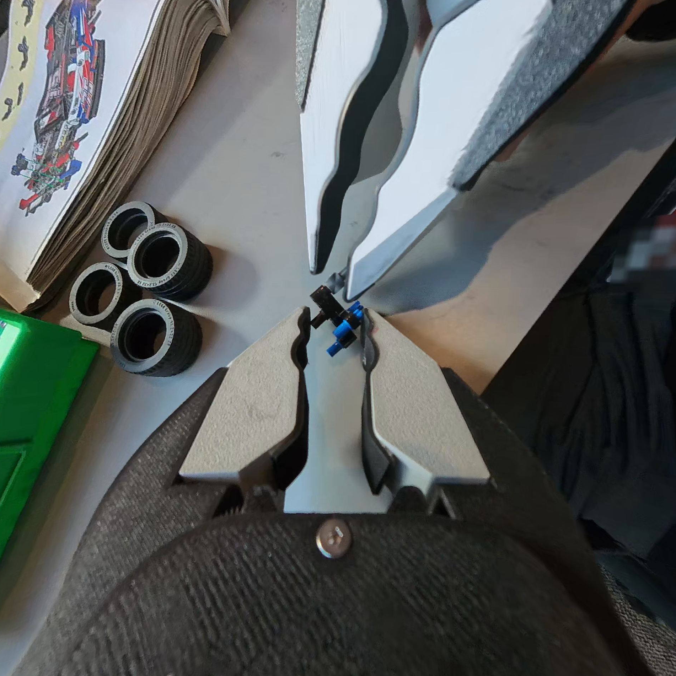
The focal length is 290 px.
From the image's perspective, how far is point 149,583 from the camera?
44 millimetres

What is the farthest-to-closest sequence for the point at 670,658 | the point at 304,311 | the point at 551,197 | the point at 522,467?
the point at 670,658, the point at 551,197, the point at 304,311, the point at 522,467

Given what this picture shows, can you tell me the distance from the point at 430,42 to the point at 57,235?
242mm

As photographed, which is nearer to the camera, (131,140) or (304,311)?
(304,311)

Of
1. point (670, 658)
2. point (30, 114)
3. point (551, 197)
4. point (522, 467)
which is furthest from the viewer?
point (670, 658)

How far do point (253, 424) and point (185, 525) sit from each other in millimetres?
25

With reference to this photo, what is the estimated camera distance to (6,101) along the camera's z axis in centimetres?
25.2

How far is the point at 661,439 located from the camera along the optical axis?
19.5cm

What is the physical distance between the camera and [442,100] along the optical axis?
83 millimetres

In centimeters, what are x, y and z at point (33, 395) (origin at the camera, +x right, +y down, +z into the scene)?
(-15.7, 3.0, 14.7)

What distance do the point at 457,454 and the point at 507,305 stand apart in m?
0.101

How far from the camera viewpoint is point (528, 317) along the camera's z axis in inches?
5.40

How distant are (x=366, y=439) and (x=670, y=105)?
223 mm

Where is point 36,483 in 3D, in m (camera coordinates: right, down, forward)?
(-0.186, 0.090, 0.177)

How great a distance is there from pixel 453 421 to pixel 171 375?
160 millimetres

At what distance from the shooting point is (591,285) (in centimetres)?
23.9

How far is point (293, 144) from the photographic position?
0.191 metres

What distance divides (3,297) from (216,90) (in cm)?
22.4

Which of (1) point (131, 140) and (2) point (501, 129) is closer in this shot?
(2) point (501, 129)

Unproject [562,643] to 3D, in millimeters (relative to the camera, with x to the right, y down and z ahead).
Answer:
(31, 42, 39)

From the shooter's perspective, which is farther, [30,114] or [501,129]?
[30,114]

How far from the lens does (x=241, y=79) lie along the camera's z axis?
0.703ft

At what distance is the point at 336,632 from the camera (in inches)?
1.58
